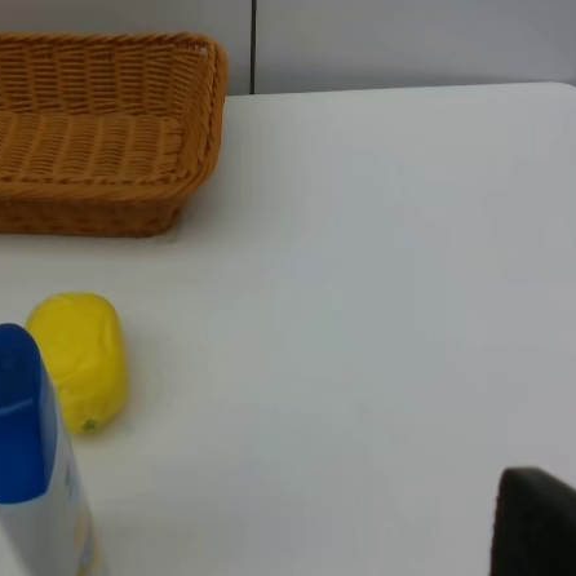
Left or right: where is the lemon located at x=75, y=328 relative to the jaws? Left.
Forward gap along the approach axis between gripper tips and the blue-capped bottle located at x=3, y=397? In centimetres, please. 12.0 cm.
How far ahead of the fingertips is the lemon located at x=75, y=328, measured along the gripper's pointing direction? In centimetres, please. 29.2 cm.
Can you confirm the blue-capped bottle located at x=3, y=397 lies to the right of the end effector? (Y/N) N.
